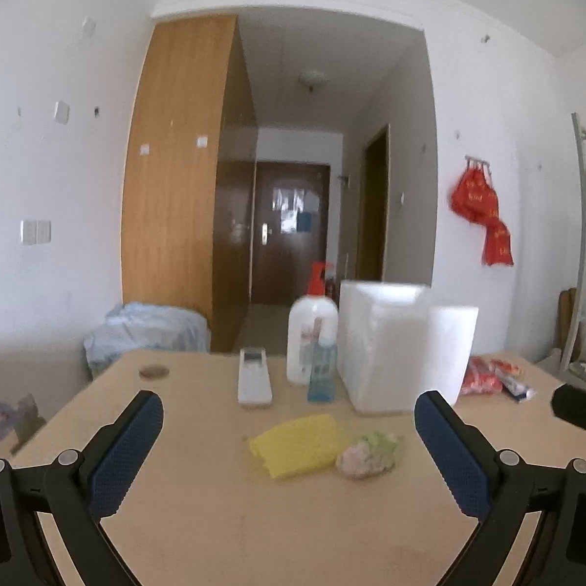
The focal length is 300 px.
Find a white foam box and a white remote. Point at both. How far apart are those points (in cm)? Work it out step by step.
White foam box: pixel (402, 354), depth ≈ 37.0 cm
White remote: pixel (254, 377), depth ≈ 46.7 cm
Gap across the image ≈ 20.9 cm
Depth gap = 46.7 − 37.0 = 9.7 cm
Distance = √(gap across the image² + depth gap²) = √(20.9² + 9.7²) = 23.0 cm
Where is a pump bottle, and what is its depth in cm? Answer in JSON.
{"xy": [312, 329], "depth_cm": 45.4}
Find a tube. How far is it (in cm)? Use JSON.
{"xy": [515, 387], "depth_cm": 42.0}
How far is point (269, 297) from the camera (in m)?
4.179
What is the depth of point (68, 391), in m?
1.074
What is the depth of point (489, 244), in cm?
150.1
